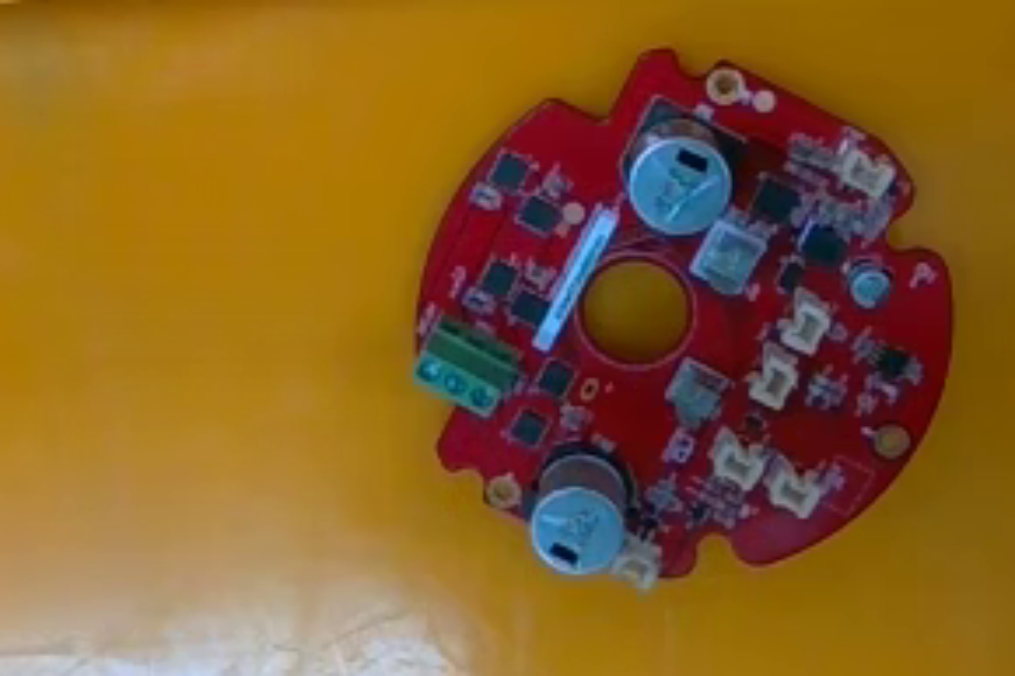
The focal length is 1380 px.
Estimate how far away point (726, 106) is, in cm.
23.0
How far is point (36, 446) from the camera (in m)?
0.26
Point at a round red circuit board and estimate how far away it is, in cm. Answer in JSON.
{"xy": [803, 366], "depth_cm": 23.6}
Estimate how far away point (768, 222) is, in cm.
23.3
